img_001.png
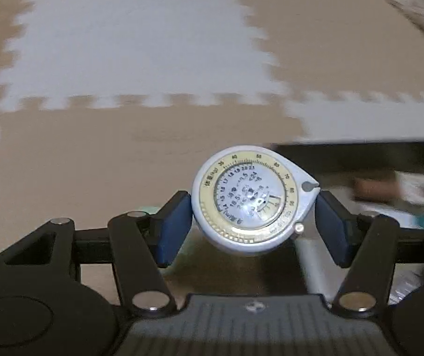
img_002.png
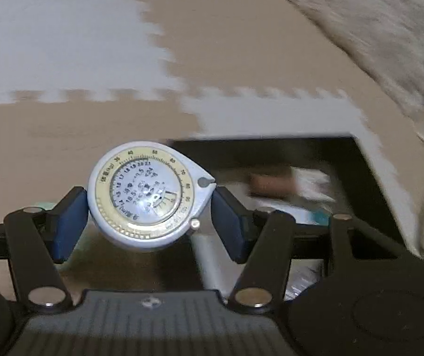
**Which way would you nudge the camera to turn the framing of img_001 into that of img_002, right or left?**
right

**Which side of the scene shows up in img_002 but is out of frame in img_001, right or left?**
right

